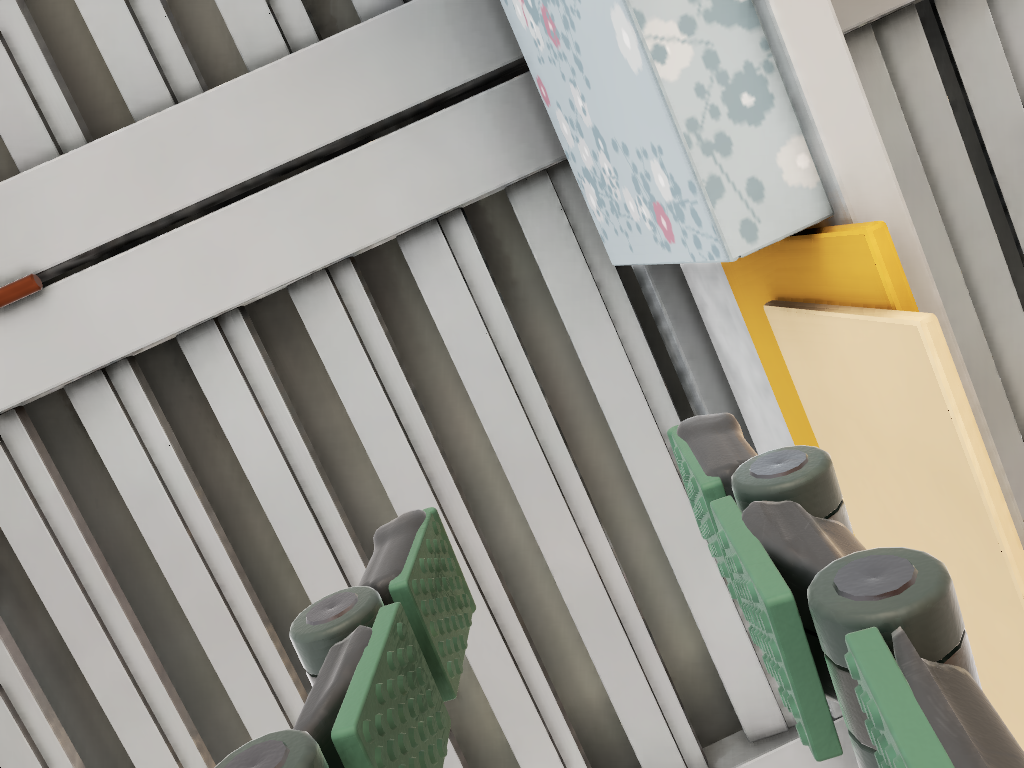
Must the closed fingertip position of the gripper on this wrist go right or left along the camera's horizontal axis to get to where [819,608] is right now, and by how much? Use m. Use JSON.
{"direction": "right", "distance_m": 0.024}

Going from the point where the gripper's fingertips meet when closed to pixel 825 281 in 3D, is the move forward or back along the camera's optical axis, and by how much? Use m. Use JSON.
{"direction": "forward", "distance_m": 0.094}

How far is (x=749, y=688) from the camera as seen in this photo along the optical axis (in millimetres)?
470

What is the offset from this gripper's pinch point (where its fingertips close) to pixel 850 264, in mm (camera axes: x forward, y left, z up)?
(74, -78, 64)

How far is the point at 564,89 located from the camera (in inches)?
13.62

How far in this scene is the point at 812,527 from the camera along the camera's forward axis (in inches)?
4.98

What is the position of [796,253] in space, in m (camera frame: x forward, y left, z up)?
(0.272, -0.084, 0.039)

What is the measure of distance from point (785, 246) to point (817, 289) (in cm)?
1.8

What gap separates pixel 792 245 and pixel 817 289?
0.01 metres

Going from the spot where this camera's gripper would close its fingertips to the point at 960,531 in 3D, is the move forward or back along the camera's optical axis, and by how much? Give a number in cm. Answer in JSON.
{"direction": "forward", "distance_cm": 6.9}

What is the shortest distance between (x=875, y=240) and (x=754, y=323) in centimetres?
11.4

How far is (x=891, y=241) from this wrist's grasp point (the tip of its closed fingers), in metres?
0.12

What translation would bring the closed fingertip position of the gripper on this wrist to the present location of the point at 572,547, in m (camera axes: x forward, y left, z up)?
(0.285, -0.019, -0.048)

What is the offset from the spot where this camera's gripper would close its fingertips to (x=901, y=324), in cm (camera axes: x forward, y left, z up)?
(5.0, -8.1, 4.7)

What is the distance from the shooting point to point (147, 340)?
0.41 meters

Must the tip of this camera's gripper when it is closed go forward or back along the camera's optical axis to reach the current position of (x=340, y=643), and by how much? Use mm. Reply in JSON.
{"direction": "back", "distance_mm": 23}

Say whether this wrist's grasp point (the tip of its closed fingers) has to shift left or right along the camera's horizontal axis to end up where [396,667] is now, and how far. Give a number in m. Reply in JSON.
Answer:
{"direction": "left", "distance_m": 0.028}

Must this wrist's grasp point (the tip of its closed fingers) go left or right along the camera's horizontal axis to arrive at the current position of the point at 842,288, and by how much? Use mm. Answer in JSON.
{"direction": "right", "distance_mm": 80}

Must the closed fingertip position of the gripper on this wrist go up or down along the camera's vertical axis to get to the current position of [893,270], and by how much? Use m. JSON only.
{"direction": "up", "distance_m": 0.061}

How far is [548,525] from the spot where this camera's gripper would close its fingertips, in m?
0.29
